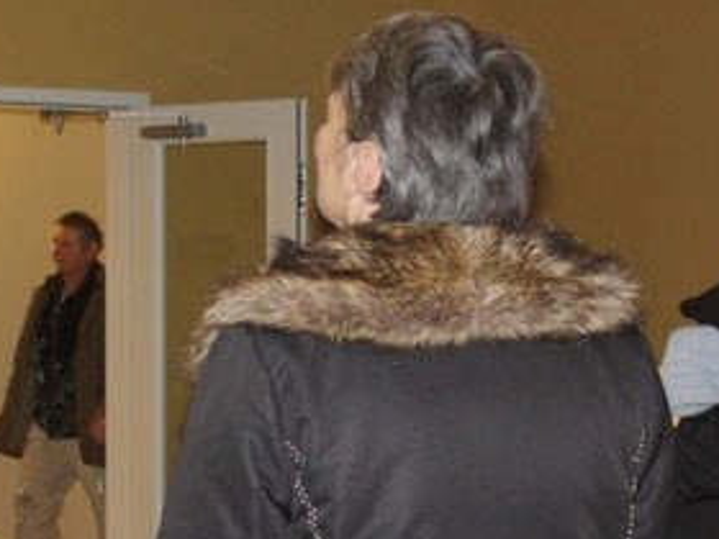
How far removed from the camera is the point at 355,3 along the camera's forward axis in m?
10.3

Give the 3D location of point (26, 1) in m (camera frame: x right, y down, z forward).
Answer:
(-1.18, -0.95, 9.40)

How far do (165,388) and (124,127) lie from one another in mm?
966

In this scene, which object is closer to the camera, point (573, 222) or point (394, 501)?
point (394, 501)

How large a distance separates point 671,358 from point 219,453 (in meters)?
1.10

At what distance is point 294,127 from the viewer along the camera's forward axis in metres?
9.21

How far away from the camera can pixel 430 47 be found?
8.52 ft

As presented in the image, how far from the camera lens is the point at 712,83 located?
9.51 meters

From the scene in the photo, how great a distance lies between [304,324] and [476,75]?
1.03 feet

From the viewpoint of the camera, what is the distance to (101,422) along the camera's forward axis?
10.4 meters

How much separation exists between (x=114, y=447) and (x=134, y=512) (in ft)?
0.86

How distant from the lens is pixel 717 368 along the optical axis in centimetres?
339

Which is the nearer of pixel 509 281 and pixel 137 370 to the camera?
pixel 509 281

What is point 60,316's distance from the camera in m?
10.6

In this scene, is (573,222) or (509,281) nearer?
(509,281)

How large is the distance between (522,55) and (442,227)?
21cm

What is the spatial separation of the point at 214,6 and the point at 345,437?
753cm

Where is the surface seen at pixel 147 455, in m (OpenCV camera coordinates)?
(-0.78, 0.68, 9.64)

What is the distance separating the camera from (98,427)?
1036cm

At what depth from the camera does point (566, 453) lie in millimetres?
2545

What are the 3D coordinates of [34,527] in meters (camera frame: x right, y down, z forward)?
(-1.33, 1.06, 10.77)
